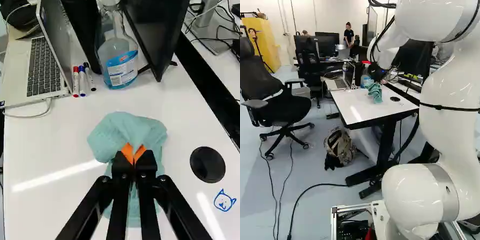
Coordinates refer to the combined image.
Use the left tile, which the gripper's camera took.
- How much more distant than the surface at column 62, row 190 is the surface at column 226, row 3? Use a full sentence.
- Measured from the camera, the surface at column 226, row 3 sits behind the surface at column 62, row 190 by 234 mm.
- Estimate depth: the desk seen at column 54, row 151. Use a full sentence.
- The depth of the desk seen at column 54, row 151 is 362 mm.
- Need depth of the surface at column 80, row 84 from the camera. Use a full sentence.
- The surface at column 80, row 84 has a depth from the camera of 433 mm.
